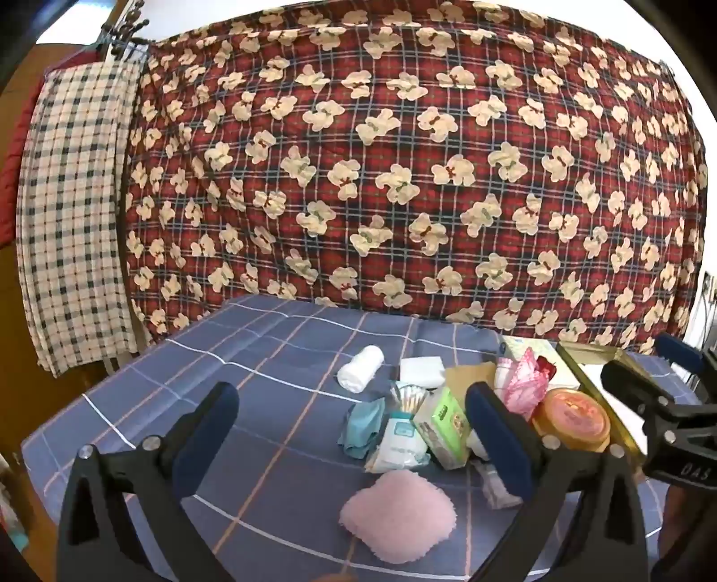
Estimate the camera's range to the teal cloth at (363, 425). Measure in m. 0.239 m
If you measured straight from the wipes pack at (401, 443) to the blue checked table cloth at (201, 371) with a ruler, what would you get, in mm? 267 mm
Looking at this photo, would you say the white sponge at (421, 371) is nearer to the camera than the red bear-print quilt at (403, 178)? yes
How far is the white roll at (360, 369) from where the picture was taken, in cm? 32.7 cm
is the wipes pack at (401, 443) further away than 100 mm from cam yes
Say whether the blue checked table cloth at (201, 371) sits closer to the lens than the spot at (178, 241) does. yes
